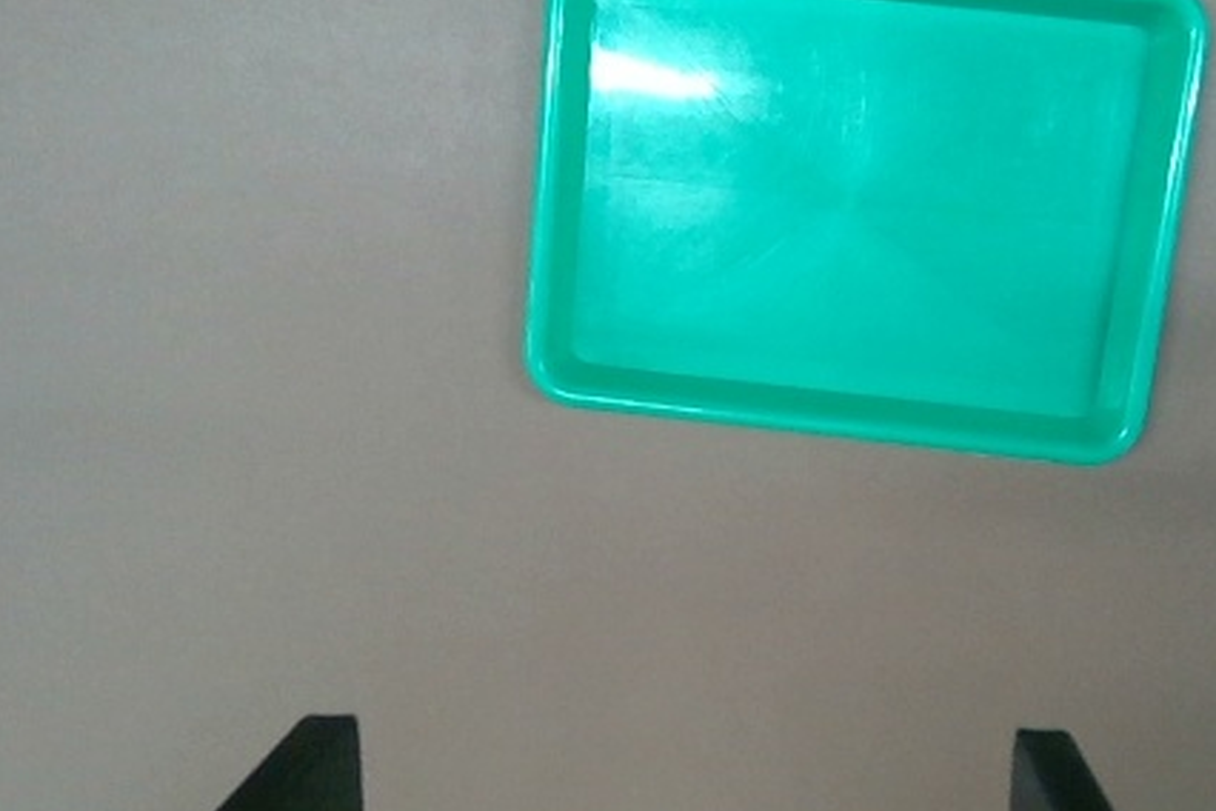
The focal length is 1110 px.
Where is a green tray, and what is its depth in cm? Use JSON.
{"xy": [863, 192], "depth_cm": 59.9}
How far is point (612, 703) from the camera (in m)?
0.662
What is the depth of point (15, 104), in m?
0.615
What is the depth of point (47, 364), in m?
0.642
